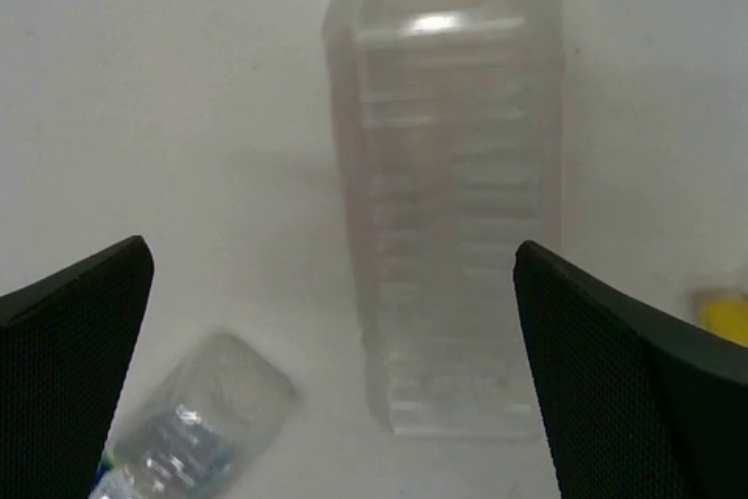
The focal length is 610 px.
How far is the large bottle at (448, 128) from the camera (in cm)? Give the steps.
True size: about 10.4 cm
Opposite edges: (334, 128), (561, 128)
Size in the image = 561 - 334 = 227 px
Depth = focal length * true size / size in the image = 610 * 10.4 / 227 = 27.9 cm
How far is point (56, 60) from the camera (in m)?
0.30
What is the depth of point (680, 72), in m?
0.25
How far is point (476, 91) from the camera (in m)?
0.27
